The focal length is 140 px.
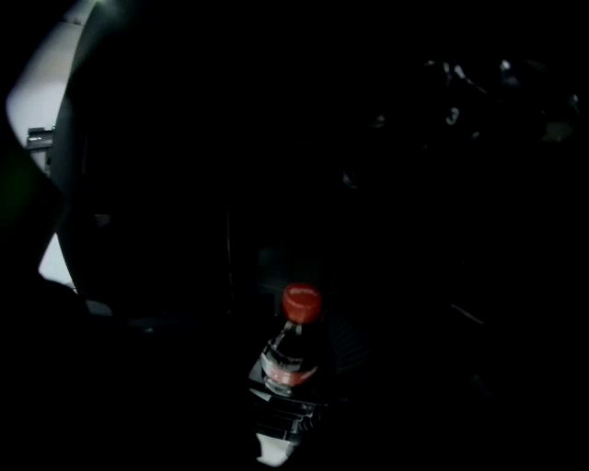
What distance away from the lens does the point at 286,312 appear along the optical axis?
3.58 inches

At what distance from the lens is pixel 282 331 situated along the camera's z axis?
0.297ft

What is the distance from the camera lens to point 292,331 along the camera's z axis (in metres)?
0.088

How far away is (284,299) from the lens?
94 millimetres

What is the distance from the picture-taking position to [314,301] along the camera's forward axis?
92mm

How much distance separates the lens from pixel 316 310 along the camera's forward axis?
8.9cm

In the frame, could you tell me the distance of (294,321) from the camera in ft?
0.290

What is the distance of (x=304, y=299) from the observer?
0.303 feet

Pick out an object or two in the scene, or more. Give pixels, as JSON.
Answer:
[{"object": "red-capped soda bottle", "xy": [290, 350]}]
